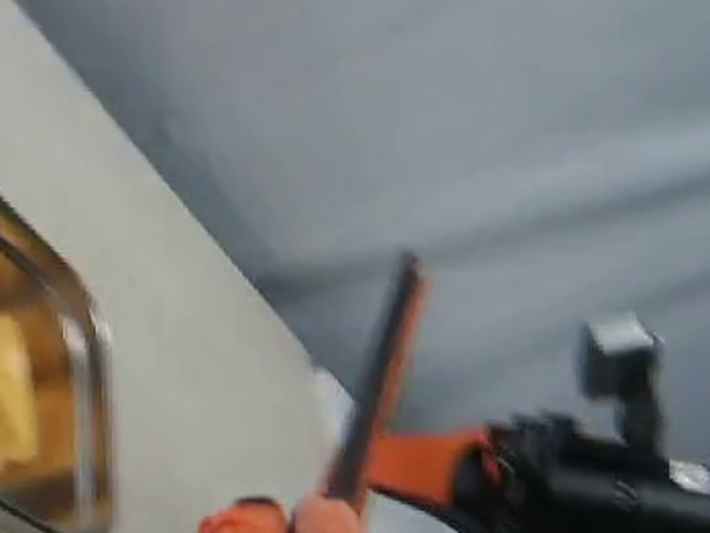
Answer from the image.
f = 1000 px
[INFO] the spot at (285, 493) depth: 924 mm
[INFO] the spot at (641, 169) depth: 1095 mm
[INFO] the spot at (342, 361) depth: 1265 mm
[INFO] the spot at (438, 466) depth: 444 mm
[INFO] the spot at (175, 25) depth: 860 mm
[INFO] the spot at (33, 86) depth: 728 mm
